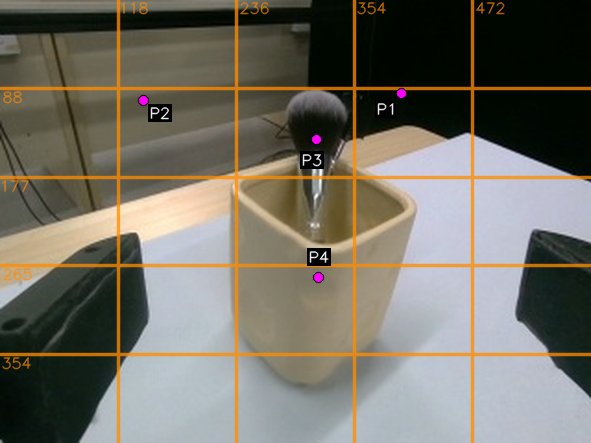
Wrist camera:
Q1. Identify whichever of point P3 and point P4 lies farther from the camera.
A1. point P3

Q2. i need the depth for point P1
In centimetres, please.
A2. 136.4

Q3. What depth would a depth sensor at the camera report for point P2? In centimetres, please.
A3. 138.2

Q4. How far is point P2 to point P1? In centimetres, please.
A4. 89.1

